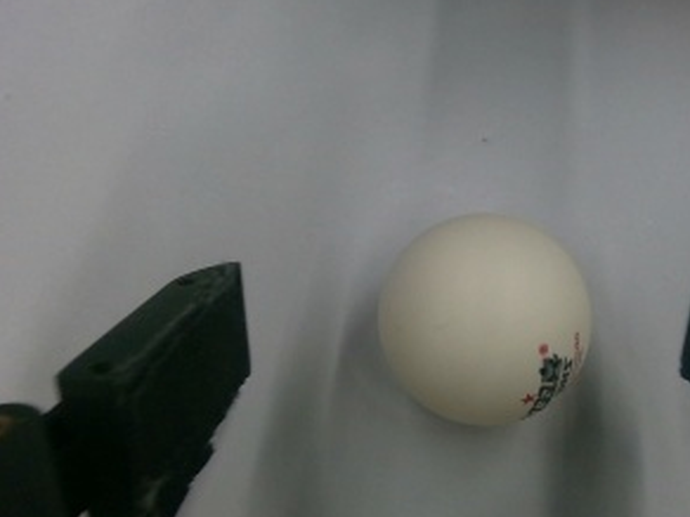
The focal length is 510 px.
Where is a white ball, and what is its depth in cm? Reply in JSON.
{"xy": [485, 305], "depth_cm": 8.5}
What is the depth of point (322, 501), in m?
0.108
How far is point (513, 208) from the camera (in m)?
0.138
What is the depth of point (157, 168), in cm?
14.1
